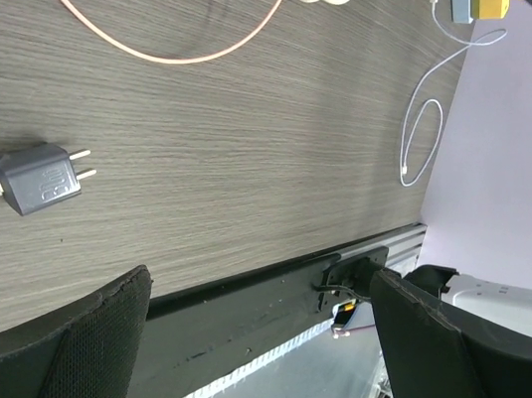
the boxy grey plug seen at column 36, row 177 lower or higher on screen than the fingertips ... higher
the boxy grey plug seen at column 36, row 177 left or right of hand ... left
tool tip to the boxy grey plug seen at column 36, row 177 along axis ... 6.9 cm
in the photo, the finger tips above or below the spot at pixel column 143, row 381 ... above
